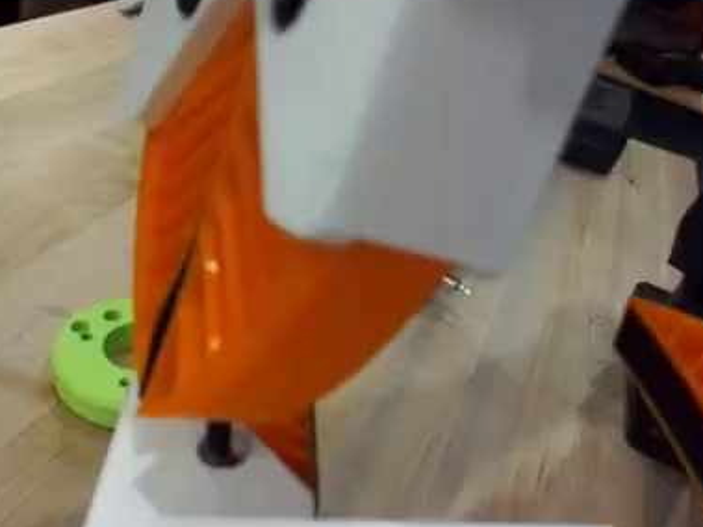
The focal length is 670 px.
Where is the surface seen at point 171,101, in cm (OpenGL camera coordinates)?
(-4.1, 3.7, -15.4)

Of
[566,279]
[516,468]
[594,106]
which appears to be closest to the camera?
[516,468]

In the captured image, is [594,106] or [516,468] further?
[594,106]

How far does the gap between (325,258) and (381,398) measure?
31.6 centimetres

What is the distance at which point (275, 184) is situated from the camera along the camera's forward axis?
0.325 feet

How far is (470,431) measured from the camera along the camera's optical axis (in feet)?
1.313

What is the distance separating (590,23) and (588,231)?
59.1 centimetres

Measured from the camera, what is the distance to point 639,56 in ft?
5.972

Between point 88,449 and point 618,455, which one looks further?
point 618,455

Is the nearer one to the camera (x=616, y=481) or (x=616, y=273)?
(x=616, y=481)

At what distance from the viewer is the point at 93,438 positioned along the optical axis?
329mm

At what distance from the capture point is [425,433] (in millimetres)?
390

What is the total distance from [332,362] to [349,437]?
0.874 feet

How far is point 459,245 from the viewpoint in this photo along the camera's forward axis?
105 millimetres

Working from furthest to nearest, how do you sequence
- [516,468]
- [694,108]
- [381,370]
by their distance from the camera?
[694,108] → [381,370] → [516,468]

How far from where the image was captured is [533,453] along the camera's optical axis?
398 mm

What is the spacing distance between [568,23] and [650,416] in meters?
0.371

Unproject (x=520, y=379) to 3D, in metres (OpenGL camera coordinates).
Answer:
(0.111, -0.077, -0.452)

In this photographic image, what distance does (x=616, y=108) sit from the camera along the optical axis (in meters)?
0.826

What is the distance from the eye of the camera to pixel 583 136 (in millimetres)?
774

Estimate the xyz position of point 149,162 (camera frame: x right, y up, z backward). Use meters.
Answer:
(-0.049, 0.024, -0.160)

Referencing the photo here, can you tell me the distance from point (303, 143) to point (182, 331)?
51 millimetres
